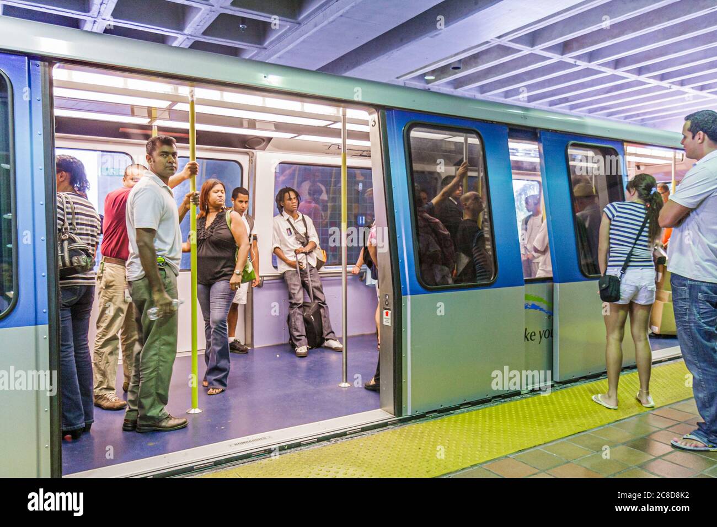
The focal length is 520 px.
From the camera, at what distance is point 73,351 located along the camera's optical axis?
364 centimetres

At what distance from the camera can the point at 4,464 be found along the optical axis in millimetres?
2574

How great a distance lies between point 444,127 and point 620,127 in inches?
93.5

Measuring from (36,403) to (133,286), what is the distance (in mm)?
1142

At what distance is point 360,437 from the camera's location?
3646 mm

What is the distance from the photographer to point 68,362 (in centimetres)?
360

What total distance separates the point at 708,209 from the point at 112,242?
14.7ft

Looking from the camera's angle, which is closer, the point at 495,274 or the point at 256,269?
the point at 495,274

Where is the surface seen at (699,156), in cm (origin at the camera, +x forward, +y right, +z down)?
(361, 237, -74)

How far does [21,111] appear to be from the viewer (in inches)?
104

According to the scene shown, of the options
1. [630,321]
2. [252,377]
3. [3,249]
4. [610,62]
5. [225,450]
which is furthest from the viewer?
[610,62]

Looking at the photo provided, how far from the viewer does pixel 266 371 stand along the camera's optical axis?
5.49 metres

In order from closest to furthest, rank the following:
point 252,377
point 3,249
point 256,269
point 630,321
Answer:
point 3,249
point 630,321
point 252,377
point 256,269

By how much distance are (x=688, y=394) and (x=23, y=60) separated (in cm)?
549

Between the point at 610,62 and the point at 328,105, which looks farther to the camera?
the point at 610,62

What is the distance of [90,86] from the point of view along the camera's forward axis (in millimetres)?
3828

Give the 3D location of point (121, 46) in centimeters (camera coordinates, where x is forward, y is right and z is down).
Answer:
(294, -134, -123)

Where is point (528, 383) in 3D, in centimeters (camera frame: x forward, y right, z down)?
(470, 154, 108)

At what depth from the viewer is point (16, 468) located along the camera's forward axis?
2.60m

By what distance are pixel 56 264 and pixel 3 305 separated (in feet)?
1.03

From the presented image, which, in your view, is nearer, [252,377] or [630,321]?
[630,321]

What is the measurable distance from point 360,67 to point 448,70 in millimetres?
1777

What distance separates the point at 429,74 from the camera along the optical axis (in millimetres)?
9250
